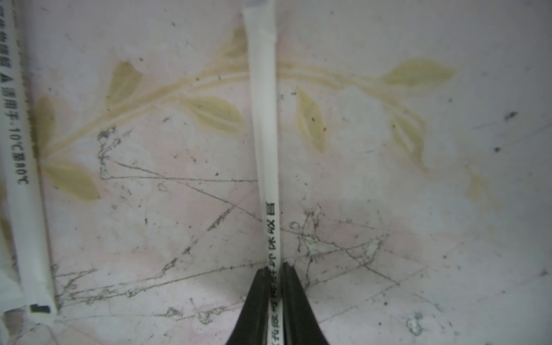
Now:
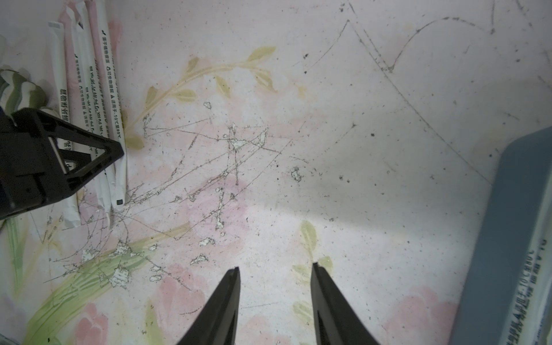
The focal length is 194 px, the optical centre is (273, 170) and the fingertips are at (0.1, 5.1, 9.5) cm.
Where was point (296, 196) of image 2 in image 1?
out of view
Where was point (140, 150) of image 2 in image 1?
[89, 202]
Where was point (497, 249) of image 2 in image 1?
out of view
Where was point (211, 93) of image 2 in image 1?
[280, 127]
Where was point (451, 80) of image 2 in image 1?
out of view
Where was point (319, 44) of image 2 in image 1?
[545, 101]
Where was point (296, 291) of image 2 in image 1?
out of view
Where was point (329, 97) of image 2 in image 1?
[522, 212]
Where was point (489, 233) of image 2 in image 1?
out of view
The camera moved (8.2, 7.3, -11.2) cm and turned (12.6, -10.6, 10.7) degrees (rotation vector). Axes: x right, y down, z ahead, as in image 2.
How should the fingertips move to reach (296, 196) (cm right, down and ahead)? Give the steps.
Same point in image 1: out of view, so can't triangulate
Estimated depth ≈ 17.8 cm
Right of the camera ≈ 2.2 cm
Down from the camera ≈ 2.2 cm
Offset = (right, down, depth) - fingertips = (2.2, 2.2, 17.8) - (0.1, 5.1, 9.5) = (2.1, -2.9, 8.3) cm
If I closed now, would that point be between the fingertips? no
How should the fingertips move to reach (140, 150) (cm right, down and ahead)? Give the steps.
Same point in image 1: (89, 202)
Lens distortion: small
Corrected for the turn = (89, 202) rotated by (-12.6, 10.6, -10.7) degrees = (149, 269)
Disparity in y = 269 - 150 = 119 px
Pixels from centre = 269 - 170 = 99 px
Depth = (focal length · move down - pixels from centre · move ahead) / disparity = (194 · 7.3 - 99 · (-11.2)) / 119 = (1416.2 - (-1108.8)) / 119 = 2525 / 119 = 21.2 cm
Right of the camera ≈ -14.5 cm
Down from the camera ≈ -2.0 cm
Offset = (right, down, depth) - fingertips = (-14.5, -2.0, 21.2) - (0.1, 5.1, 9.5) = (-14.6, -7.1, 11.7) cm
If I closed now, would that point be between the fingertips? no
